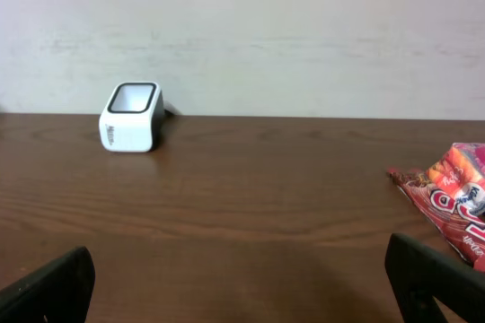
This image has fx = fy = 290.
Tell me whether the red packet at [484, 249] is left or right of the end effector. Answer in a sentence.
For alignment with the red packet at [484, 249], the direction of travel is right.
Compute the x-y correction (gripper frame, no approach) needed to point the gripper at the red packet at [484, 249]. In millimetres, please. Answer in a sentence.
The in-plane displacement from the gripper axis to the red packet at [484, 249] amounts to 241 mm to the right and 122 mm down.
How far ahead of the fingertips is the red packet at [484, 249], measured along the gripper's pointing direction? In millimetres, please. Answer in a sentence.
The forward offset of the red packet at [484, 249] from the gripper's fingertips along the gripper's axis is 146 mm.
